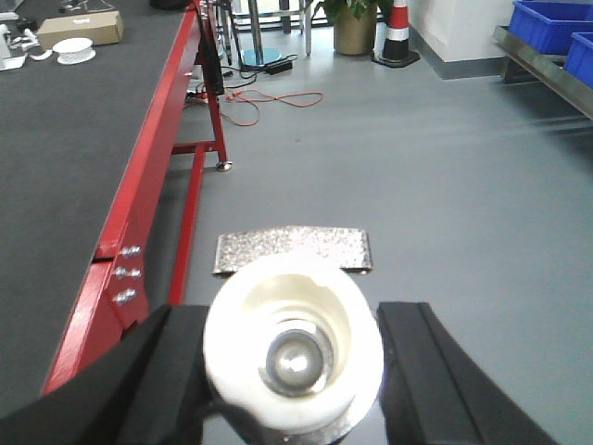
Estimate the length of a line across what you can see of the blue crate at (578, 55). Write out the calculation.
Physical size ≈ 18.5 cm
Edges: (578, 32), (578, 78)
Size in the image = 78 − 32 = 46 px
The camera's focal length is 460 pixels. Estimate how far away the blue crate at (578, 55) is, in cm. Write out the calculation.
Distance from the camera = focal length × physical size ÷ size in the image = 460 × 18.5 ÷ 46 = 185.0 cm
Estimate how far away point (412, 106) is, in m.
2.457
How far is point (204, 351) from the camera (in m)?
0.100
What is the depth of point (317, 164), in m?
2.096
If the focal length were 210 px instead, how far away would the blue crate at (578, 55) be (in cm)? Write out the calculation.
Distance from the camera = focal length × physical size ÷ size in the image = 210 × 18.5 ÷ 46 = 84.5 cm
